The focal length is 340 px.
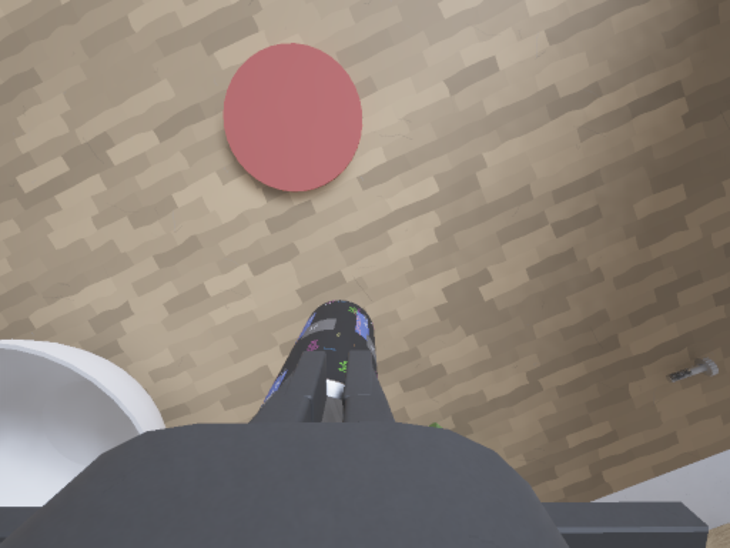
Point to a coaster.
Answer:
(292, 117)

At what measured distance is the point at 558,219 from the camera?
0.819 feet

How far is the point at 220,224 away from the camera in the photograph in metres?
0.250

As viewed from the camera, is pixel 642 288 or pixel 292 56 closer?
pixel 292 56

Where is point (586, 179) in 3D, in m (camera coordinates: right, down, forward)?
(0.161, -0.069, 0.245)

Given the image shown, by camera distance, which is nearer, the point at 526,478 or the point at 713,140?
the point at 713,140

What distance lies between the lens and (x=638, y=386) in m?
0.272

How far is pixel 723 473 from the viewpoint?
1.275 metres

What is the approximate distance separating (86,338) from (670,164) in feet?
1.511

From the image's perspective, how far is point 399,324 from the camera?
26.3cm

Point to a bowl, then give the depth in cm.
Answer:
[62,415], 27.2 cm

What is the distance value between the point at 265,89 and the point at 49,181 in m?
0.173

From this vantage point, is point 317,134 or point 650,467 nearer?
point 317,134

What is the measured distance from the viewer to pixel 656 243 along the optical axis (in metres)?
0.253

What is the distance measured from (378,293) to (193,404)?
6.99 inches

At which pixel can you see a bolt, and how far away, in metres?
(696,368), 0.260 metres

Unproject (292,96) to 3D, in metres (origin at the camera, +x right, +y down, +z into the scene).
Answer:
(-0.050, -0.122, 0.231)

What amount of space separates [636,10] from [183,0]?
304 millimetres

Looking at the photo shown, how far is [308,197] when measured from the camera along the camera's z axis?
247 mm

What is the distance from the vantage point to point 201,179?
0.244 metres
